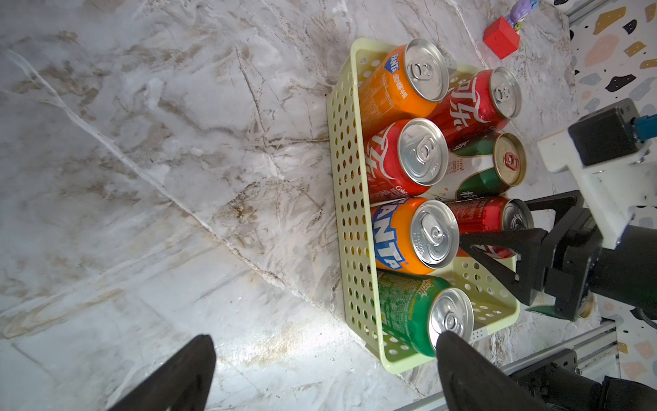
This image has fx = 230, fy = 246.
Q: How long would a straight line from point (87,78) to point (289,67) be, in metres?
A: 0.190
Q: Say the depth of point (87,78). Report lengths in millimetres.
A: 203
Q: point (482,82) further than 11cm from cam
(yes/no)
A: yes
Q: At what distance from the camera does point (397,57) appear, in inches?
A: 7.9
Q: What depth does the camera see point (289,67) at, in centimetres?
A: 27.8
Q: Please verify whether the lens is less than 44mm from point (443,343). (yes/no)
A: no
